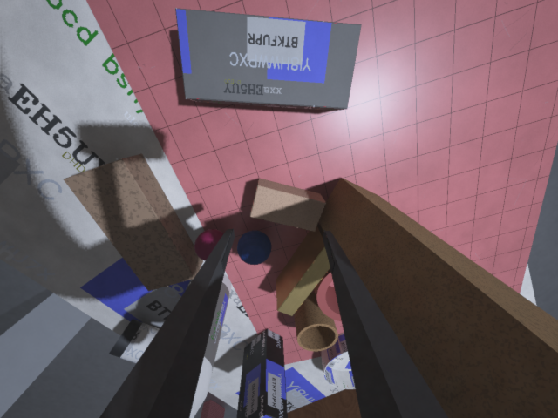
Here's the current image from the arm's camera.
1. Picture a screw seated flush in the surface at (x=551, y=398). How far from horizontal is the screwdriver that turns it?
0 deg
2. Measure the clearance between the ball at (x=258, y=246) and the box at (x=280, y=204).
2.2 centimeters
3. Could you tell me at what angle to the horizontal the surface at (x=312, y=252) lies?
90 deg
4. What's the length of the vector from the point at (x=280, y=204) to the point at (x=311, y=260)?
6.9 centimeters
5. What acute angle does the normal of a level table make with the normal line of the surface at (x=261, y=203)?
0 deg
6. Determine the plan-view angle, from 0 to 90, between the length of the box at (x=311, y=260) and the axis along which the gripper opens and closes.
62 deg
